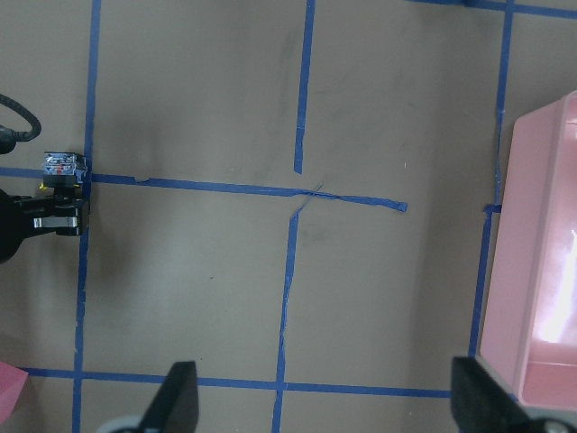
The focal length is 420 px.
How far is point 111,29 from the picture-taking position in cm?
47.3

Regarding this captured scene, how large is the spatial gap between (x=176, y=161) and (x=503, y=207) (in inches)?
15.52

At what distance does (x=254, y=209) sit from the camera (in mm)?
496

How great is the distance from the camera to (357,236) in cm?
50.5

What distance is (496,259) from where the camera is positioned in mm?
508

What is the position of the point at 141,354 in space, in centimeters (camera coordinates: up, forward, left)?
(-16.3, 50.2, 17.7)

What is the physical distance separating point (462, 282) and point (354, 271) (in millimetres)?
135

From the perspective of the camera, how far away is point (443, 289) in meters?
0.514

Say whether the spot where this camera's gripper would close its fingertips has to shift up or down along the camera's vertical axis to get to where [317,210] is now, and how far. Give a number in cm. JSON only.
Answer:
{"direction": "up", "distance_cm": 6.6}

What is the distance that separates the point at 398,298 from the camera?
51.2 cm

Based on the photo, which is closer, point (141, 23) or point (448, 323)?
point (141, 23)

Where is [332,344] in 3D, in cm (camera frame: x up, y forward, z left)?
(-15.4, 51.2, -5.2)

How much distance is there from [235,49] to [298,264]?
26.2 centimetres

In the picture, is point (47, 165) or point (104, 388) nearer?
point (47, 165)

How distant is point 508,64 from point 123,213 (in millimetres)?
488

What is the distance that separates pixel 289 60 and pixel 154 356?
15.17 inches

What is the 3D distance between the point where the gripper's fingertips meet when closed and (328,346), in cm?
36.8

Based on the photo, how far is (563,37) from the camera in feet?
1.635

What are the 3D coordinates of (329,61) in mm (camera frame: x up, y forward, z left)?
(182, 487, -46)

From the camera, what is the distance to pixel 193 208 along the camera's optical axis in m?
0.493

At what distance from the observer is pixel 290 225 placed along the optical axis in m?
0.499

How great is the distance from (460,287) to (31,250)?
51.5cm

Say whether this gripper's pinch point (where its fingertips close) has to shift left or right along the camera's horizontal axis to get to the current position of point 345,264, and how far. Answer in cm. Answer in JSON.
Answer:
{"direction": "right", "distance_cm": 5.6}

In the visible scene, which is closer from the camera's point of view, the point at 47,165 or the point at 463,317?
the point at 47,165

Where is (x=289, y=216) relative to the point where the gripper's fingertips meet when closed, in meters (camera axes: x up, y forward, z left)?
(0.059, 0.338, 0.012)
